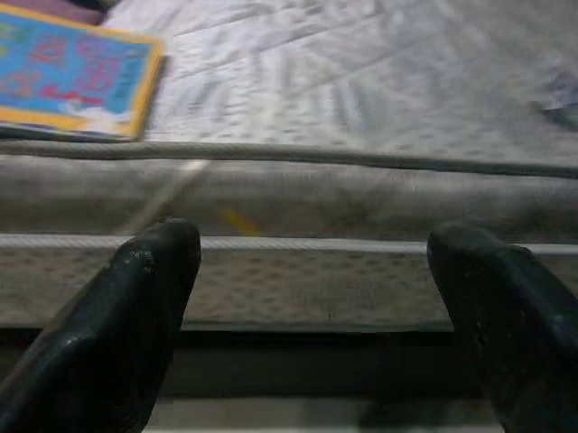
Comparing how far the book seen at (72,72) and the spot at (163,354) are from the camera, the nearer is the spot at (163,354).
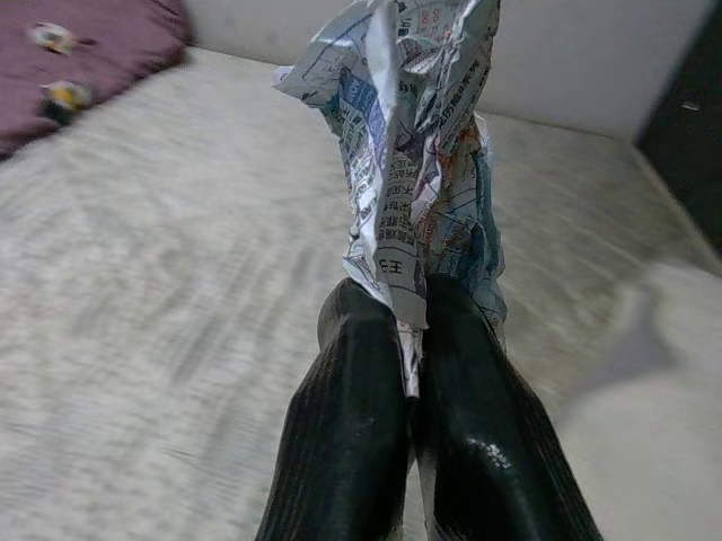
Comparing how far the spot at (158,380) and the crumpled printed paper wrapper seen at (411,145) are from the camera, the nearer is the crumpled printed paper wrapper seen at (411,145).
